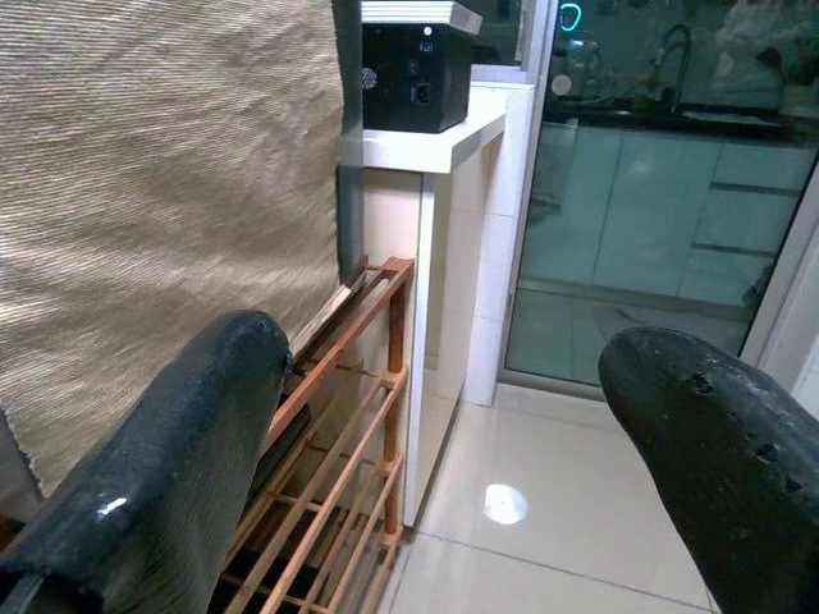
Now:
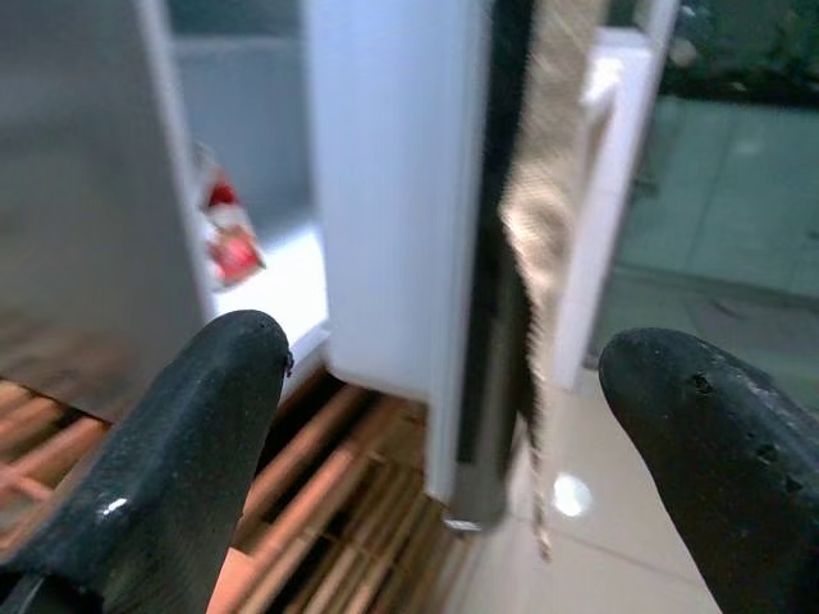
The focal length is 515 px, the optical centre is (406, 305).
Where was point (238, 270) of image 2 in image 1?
hidden
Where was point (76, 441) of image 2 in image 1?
out of view
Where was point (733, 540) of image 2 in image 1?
on the gripper
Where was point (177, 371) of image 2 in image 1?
on the gripper
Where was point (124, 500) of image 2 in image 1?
on the gripper
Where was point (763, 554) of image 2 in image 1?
on the gripper
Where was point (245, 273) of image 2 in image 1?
hidden
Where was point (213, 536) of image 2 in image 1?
on the gripper
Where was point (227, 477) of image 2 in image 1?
on the gripper
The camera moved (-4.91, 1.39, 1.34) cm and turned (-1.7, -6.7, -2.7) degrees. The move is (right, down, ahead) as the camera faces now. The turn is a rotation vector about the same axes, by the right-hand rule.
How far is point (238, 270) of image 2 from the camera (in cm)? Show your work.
Match in image 1: hidden, so can't triangulate
Estimated depth ≈ 43.1 cm
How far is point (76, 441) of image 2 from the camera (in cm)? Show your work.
Match in image 1: out of view, so can't triangulate
Estimated depth ≈ 33.7 cm
